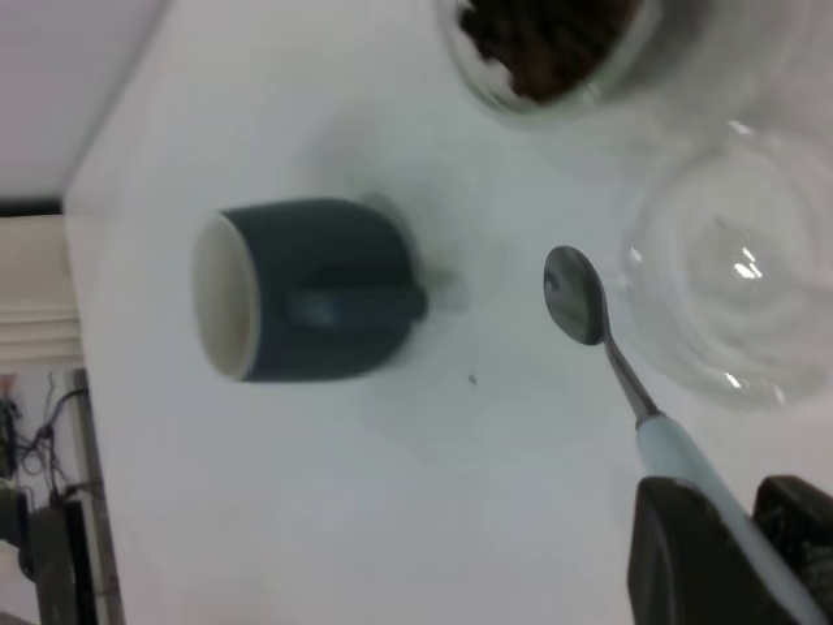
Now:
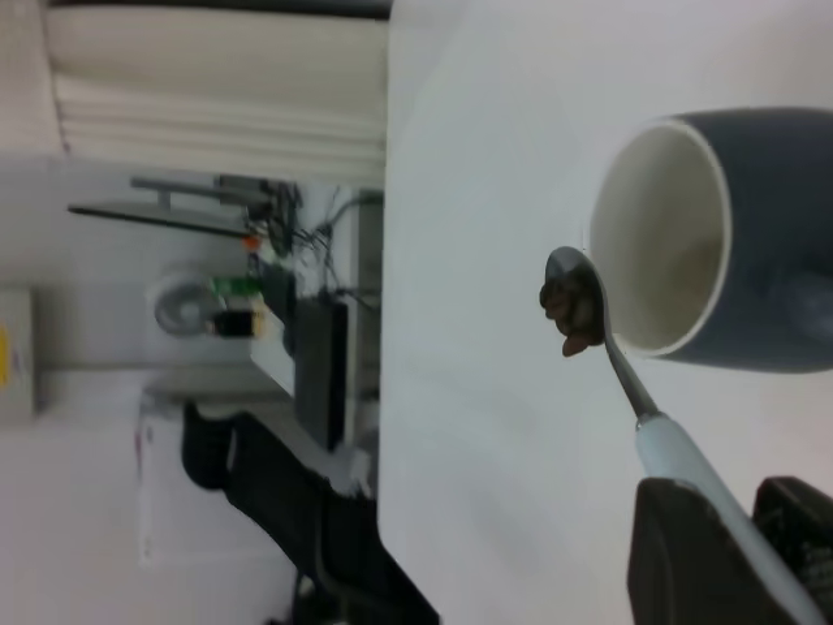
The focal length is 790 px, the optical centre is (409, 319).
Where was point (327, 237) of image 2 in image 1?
[49, 439]
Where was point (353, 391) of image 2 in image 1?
[101, 588]
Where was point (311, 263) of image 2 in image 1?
[38, 471]
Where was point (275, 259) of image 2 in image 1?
[1, 484]
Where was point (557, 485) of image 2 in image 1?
[264, 561]
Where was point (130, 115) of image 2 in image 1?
out of view
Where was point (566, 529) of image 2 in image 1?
[277, 597]
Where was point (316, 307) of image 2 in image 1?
[49, 515]
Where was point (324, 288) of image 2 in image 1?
[54, 491]
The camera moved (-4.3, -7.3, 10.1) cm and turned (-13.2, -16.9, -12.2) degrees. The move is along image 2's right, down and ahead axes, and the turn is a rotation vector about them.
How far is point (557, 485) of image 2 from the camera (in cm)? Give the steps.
Same point in image 1: (264, 561)
Lens distortion: small
With the camera's turn undone = (264, 561) rotated by (13.2, 16.9, 12.2) degrees = (473, 360)
Parallax in y = 360 - 485 = -125 px
Pixels from centre = 360 - 319 = 41 px
Depth = (focal length * move down - pixels from centre * move ahead) / parallax = (790 * (-7.3) - 41 * 10.1) / (-125) = (-5767 - 414.1) / (-125) = -6181.1 / (-125) = 49.4 cm
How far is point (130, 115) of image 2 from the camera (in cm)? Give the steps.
Same point in image 1: out of view, so can't triangulate
Depth by eye ≈ 75.7 cm
